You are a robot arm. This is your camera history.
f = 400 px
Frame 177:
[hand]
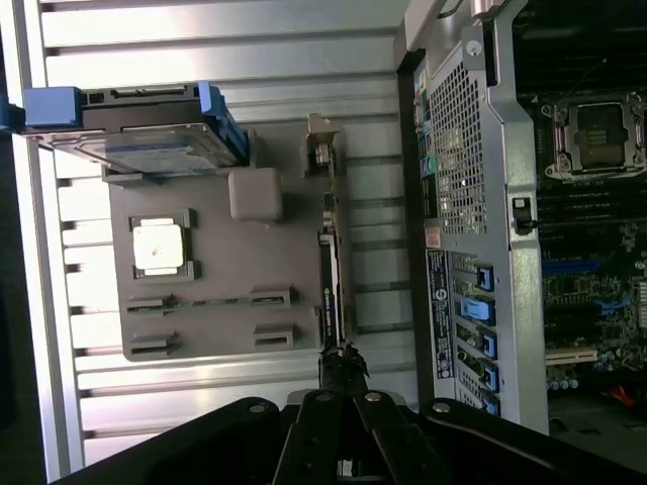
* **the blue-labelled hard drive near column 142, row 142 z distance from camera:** 9.3 inches
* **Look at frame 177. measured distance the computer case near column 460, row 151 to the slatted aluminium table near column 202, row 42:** 10.2 inches
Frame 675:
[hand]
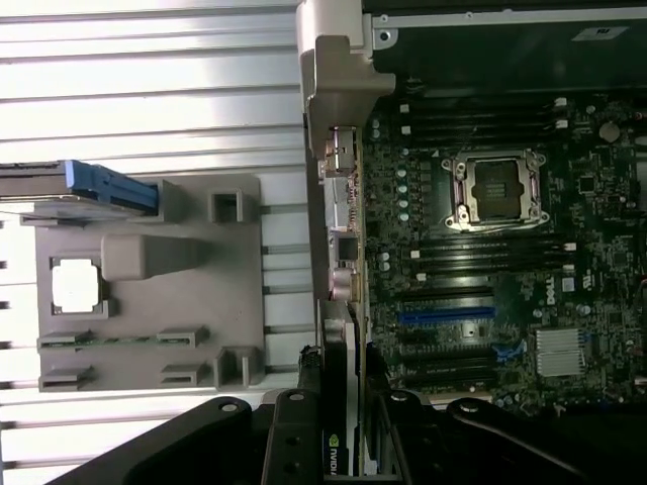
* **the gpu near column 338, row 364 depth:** 5.3 inches
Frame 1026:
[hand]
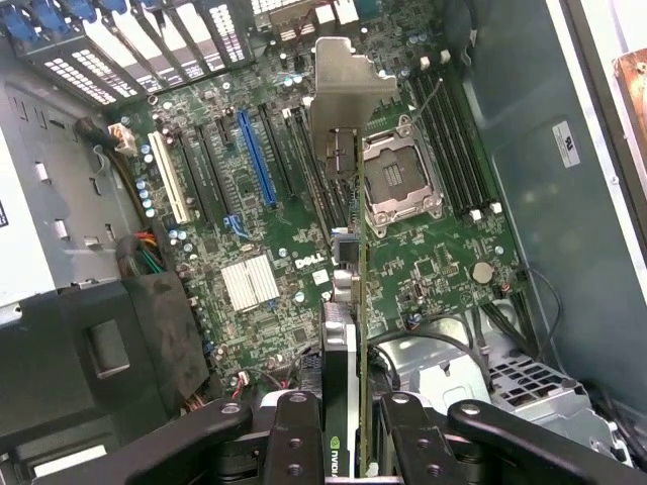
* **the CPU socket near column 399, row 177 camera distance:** 14.7 inches
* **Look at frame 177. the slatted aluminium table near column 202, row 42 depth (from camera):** 14.4 inches
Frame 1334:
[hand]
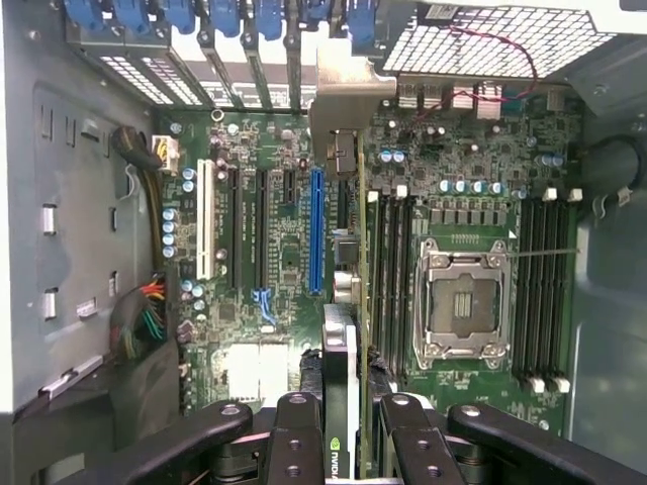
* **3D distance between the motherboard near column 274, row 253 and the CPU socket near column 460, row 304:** 5.9 inches
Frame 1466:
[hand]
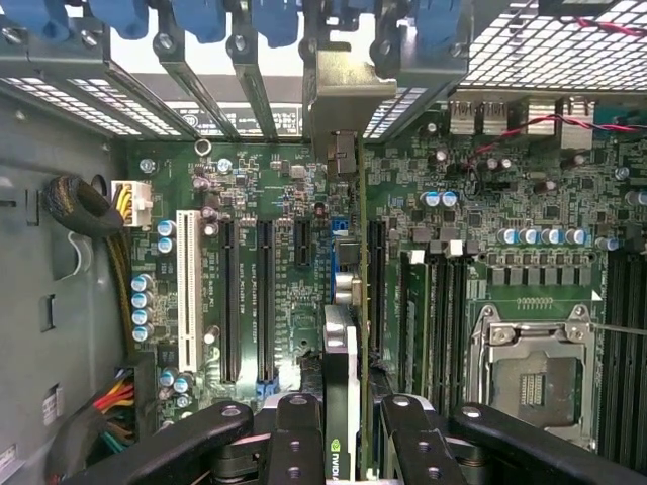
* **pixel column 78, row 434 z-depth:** 6.4 inches
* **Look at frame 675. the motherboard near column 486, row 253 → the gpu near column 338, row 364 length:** 11.4 inches
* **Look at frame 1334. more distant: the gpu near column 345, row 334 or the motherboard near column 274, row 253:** the motherboard
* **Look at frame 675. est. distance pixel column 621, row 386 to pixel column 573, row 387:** 1.9 inches
